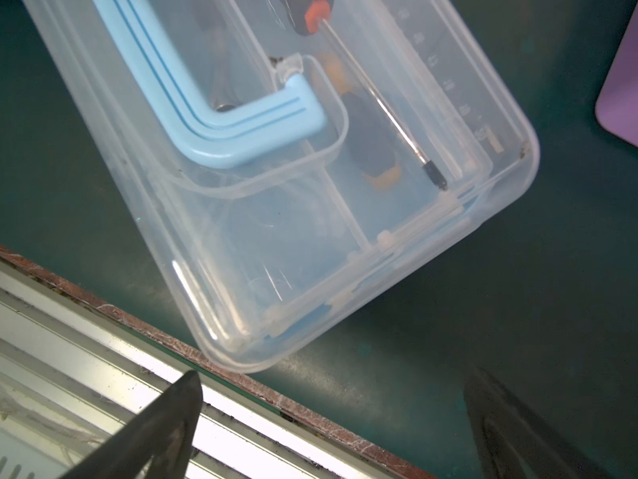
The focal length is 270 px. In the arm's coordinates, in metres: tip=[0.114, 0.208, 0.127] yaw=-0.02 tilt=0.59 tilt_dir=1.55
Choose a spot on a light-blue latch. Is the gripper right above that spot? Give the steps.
Light-blue latch: at (221, 140)
Where the gripper would land: (325, 326)
Error right in the image ≈ -0.044 m
Error up in the image ≈ 0.088 m
Image right, in the arm's axes = (cos(yaw), sin(yaw)) = (cos(-0.02), sin(-0.02)) = (1.000, -0.020)
Image up, in the arm's axes = (-sin(yaw), cos(yaw)) = (0.020, 1.000)
Move = error right · image right + error up · image up = -0.044 · (1.000, -0.020) + 0.088 · (0.020, 1.000) = (-0.042, 0.089) m
New position = tip + move = (0.114, 0.208) + (-0.042, 0.089) = (0.072, 0.297) m
Length of the move = √((-0.042)² + 0.089²) = 0.098 m
Lined up (within 0.02 m)? 0.098 ≥ 0.02, so no
